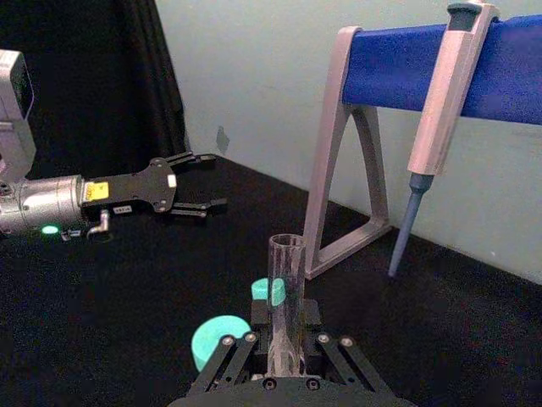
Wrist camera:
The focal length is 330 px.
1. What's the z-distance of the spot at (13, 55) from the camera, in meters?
About 0.249 m from the camera.
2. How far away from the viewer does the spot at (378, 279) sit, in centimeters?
About 39.3 cm from the camera.
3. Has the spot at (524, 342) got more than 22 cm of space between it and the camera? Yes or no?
Yes
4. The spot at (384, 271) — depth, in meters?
It's about 0.404 m away.
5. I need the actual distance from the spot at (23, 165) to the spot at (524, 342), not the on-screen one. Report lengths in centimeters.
That's roughly 47.7 cm.
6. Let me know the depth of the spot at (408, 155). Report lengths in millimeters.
Roughly 440 mm from the viewpoint.
